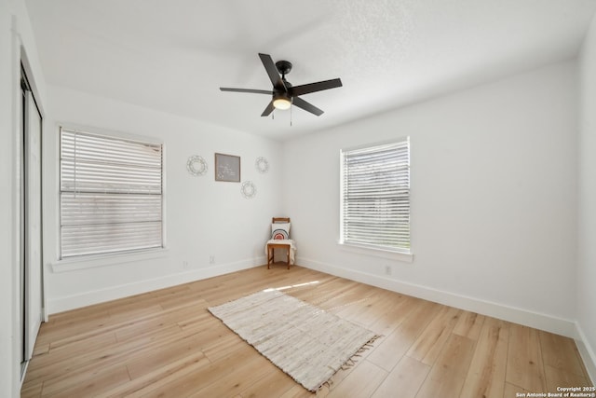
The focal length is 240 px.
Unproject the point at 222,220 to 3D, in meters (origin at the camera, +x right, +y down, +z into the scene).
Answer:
(-1.38, 0.39, 4.33)

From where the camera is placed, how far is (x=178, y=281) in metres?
3.74

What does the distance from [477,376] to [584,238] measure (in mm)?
1521

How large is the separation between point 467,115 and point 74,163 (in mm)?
4892

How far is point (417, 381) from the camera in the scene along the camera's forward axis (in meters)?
1.74

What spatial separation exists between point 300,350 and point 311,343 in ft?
0.49

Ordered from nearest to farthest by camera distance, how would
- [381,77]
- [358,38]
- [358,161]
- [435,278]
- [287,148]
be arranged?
[358,38] < [381,77] < [435,278] < [358,161] < [287,148]

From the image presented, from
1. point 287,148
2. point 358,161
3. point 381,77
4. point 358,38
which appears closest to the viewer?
point 358,38

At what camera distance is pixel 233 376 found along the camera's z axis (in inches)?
71.5

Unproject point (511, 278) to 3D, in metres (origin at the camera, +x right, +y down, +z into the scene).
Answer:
(2.32, 0.86, 2.57)

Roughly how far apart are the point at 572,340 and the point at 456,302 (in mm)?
929

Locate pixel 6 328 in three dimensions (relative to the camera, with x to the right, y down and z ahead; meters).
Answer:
(-1.51, 0.67, 1.23)

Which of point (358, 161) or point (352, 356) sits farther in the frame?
point (358, 161)

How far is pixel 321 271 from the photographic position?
4.46m

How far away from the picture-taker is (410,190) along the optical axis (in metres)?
3.37

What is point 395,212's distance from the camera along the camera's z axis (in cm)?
354

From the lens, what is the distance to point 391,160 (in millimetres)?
3602

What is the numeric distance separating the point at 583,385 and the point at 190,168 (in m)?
4.77

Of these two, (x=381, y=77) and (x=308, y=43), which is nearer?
(x=308, y=43)

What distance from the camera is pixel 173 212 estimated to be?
12.3 ft

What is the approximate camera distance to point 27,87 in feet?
6.55

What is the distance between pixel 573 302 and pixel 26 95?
5.27m

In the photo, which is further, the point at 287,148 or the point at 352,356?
the point at 287,148
